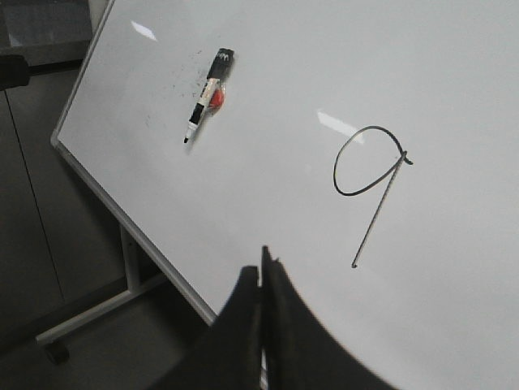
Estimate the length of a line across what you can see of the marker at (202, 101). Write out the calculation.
True span ≈ 13.6 cm
Edges: (184, 138), (228, 50)
Span in pixels = sqrt((228 - 184)^2 + (138 - 50)^2) = 98 px
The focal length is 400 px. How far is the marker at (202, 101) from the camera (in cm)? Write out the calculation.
Distance = focal length * true span / span in pixels = 400 * 13.6 / 98 = 55.5 cm
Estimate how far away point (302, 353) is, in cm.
7.0
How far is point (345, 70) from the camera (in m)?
0.449
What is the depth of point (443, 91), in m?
0.381
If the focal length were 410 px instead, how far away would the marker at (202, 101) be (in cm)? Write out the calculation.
Distance = focal length * true span / span in pixels = 410 * 13.6 / 98 = 56.9 cm
